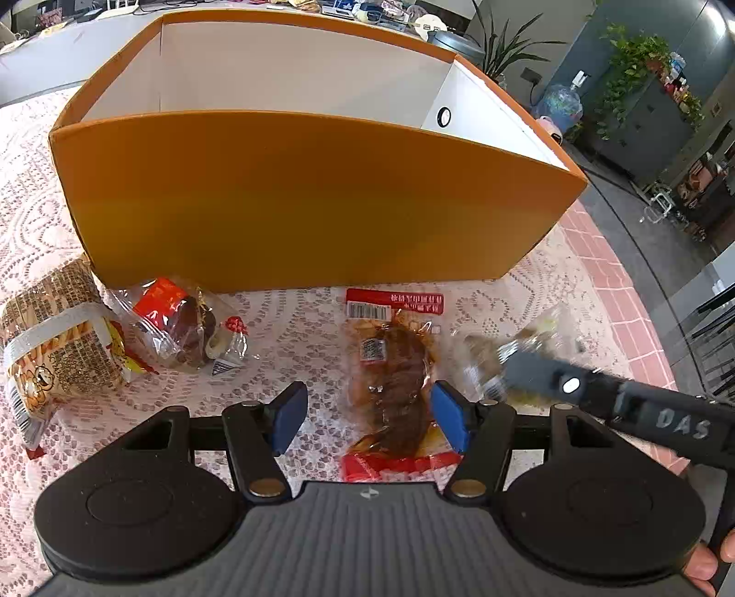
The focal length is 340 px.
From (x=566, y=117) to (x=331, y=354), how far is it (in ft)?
7.645

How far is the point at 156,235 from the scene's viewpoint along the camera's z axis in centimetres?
13.3

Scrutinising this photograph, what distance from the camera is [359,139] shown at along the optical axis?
0.123 metres

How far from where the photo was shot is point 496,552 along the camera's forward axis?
4.5cm

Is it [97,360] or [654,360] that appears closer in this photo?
[97,360]

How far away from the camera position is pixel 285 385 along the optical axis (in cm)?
17.4

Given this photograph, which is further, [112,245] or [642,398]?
[112,245]

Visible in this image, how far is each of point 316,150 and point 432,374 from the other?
0.136 m

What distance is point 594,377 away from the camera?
0.116m

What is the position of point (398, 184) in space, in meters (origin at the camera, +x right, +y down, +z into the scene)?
(0.014, -0.056, 0.150)

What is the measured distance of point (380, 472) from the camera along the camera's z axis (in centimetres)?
15.6

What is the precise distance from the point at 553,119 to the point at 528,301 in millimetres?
2173

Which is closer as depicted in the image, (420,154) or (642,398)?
(642,398)

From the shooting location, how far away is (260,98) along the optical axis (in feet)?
0.888

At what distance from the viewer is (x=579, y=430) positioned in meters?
0.077

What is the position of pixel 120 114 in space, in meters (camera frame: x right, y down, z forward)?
(-0.149, -0.115, 0.140)

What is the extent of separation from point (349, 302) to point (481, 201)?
0.100 metres

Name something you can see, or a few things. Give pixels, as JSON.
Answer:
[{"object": "packet", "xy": [519, 339]}, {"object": "white band", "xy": [57, 324]}]
